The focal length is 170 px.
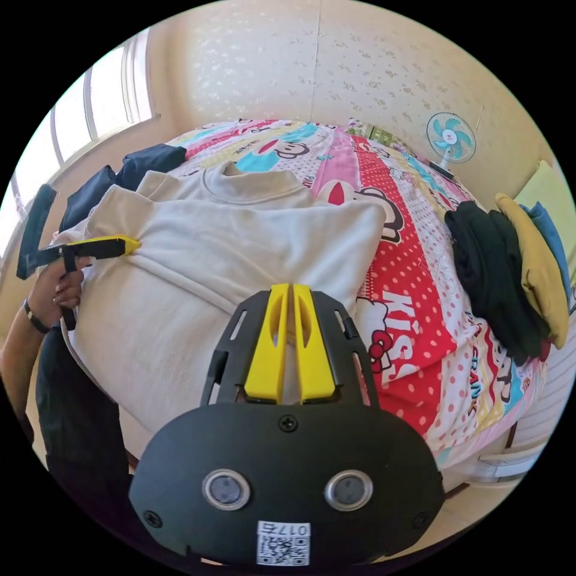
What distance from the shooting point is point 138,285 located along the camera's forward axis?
0.178 metres

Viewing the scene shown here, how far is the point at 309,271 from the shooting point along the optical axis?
0.676 ft

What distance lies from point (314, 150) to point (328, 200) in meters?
0.413

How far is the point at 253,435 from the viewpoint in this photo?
0.040 meters

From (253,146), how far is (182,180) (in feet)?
1.213

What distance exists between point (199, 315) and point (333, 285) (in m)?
0.154

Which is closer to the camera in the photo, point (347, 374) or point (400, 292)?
point (347, 374)

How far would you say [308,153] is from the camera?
49.5 centimetres

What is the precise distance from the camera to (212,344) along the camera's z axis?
0.154 meters

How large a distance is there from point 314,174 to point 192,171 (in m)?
0.375

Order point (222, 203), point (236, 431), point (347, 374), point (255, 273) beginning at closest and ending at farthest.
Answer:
point (236, 431) < point (347, 374) < point (255, 273) < point (222, 203)

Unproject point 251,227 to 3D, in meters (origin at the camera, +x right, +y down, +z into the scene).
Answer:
(-0.054, -0.099, 0.236)

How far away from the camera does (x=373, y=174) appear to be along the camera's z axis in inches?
17.61

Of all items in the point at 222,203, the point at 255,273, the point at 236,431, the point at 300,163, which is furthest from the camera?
the point at 300,163

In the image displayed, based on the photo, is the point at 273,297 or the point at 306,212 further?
the point at 306,212

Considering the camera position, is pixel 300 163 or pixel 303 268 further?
pixel 300 163

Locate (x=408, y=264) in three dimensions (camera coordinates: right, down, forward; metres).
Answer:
(0.202, -0.049, 0.237)

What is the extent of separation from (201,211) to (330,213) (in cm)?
21.5

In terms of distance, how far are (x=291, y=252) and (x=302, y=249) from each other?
15 millimetres

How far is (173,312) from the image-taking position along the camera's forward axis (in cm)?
16.3

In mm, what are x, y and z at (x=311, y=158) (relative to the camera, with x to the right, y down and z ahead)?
(82, -472, 472)

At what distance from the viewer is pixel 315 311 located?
0.096 m

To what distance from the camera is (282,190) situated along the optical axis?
0.955ft
